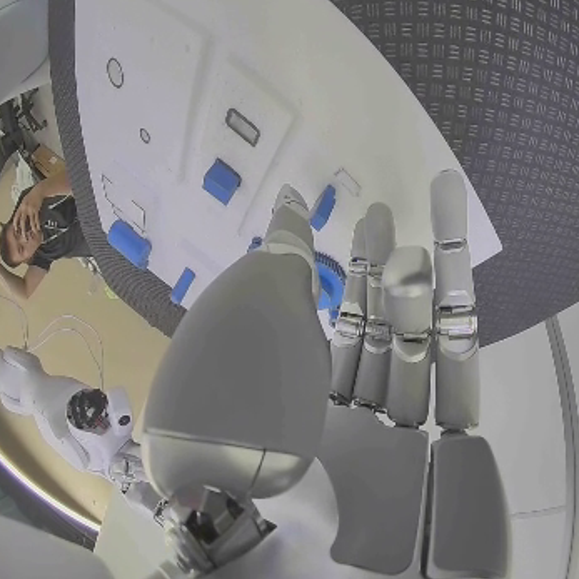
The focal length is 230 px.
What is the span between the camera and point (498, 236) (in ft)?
0.406

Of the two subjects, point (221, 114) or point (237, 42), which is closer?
point (237, 42)

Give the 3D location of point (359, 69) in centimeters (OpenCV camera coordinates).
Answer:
(3.6, -9.4, 9.3)

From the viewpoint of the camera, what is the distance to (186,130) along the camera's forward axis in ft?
0.471

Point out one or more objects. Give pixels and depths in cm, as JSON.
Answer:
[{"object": "board", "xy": [172, 57], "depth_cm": 10.6}, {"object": "blue peg", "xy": [224, 179], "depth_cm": 14.9}]

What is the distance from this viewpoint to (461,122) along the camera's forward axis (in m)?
0.091

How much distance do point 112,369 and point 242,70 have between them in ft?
5.652

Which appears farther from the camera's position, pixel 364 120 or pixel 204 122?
pixel 204 122

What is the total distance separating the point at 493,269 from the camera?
141 mm

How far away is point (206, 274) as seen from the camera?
0.855 feet

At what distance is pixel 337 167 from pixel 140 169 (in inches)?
7.63

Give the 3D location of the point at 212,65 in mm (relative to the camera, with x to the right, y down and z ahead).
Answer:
(-52, -112, 112)

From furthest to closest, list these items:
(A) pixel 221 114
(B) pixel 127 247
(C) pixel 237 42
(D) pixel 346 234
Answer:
1. (B) pixel 127 247
2. (D) pixel 346 234
3. (A) pixel 221 114
4. (C) pixel 237 42

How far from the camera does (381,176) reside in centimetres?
12.9

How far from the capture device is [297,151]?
13.7 centimetres

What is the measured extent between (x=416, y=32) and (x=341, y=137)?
66 millimetres

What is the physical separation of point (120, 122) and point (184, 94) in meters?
0.090

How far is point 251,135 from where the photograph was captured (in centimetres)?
13.1
